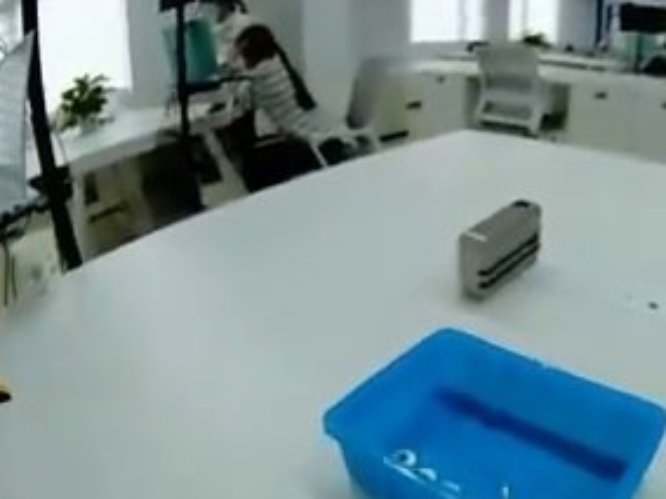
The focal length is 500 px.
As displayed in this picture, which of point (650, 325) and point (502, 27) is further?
point (502, 27)

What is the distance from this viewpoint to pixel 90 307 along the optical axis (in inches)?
22.74

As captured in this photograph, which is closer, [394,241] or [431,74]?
[394,241]

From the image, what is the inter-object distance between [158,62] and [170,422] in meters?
4.59

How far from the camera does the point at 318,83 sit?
436.9 centimetres

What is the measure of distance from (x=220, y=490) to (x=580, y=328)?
32.3 centimetres

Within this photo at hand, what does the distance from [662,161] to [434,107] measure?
1.70 metres

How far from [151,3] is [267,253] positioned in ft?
14.47

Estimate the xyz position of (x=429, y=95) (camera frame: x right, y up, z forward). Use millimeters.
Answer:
(647, 1116, 3439)

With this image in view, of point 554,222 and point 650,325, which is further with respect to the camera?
point 554,222

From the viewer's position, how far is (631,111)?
2.21 metres

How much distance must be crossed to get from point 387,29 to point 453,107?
151.7cm

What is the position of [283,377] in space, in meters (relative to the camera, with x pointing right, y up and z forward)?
(-0.044, -0.103, 0.401)

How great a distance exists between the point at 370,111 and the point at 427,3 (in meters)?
3.71

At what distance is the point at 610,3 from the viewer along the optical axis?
5.12m

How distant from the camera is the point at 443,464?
28.7cm

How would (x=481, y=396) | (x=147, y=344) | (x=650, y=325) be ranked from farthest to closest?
(x=147, y=344) > (x=650, y=325) > (x=481, y=396)

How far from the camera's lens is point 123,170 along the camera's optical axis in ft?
8.79

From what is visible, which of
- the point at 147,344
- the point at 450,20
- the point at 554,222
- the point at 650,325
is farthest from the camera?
the point at 450,20

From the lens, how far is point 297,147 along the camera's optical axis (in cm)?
237.6

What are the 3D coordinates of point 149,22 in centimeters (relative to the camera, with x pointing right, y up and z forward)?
(-185.1, 203.1, 408.2)

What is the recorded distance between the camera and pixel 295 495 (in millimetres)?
289

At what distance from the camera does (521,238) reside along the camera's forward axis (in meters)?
0.47
